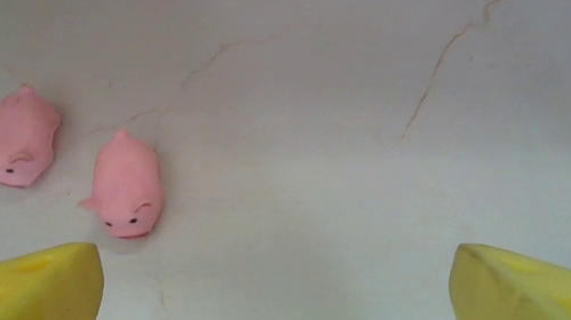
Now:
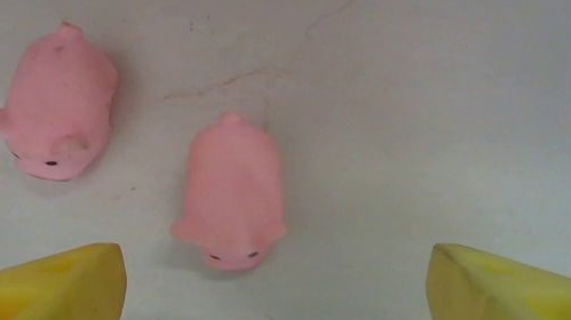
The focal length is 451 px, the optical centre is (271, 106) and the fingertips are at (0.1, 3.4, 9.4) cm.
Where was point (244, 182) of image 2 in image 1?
[127, 172]
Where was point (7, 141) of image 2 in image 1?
out of view
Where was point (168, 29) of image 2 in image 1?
[94, 88]
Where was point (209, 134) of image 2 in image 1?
[108, 145]
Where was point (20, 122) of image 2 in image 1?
out of view
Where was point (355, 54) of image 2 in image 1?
[214, 95]
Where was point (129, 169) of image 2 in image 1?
[66, 180]
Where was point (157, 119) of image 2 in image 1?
[86, 146]
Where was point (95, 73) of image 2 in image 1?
[41, 114]
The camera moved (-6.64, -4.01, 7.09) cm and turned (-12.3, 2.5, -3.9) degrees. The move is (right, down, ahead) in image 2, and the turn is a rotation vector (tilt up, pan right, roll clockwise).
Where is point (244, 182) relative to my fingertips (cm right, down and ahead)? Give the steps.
In image 1: (127, 172)
Lens distortion: small
With the camera's turn undone = (127, 172) rotated by (12.3, -2.5, 3.9) degrees = (105, 64)
Disparity in x = 105 - 244 = -139 px
Pixels from centre = 105 - 271 = -166 px
Depth = (focal length * move right - pixels from centre * move ahead) / disparity = (451 * (-6.64) - (-166) * 7.09) / (-139) = (-2994.64 - (-1176.94)) / (-139) = -1817.7 / (-139) = 13.1 cm
Right of the camera = (x - centre x) * depth / focal length = (244 - 271) * 13.1 / 451 = -0.8 cm
Down from the camera = (y - centre y) * depth / focal length = (182 - 106) * 13.1 / 451 = 2.2 cm
From the fingertips = (right, down, depth) - fingertips = (-0.8, 2.2, 13.1) - (0.1, 3.4, 9.4) = (-0.9, -1.2, 3.7) cm
If I closed now, would that point be between the fingertips? no
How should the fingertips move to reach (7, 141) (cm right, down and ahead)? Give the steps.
In image 1: out of view, so can't triangulate
Depth: about 13.2 cm
Right of the camera = (x - centre x) * depth / focal length = (7 - 271) * 13.2 / 451 = -7.7 cm
Down from the camera = (y - centre y) * depth / focal length = (141 - 106) * 13.2 / 451 = 1.0 cm
From the fingertips = (right, down, depth) - fingertips = (-7.7, 1.0, 13.2) - (0.1, 3.4, 9.4) = (-7.8, -2.4, 3.8) cm
If I closed now, would that point be between the fingertips? no
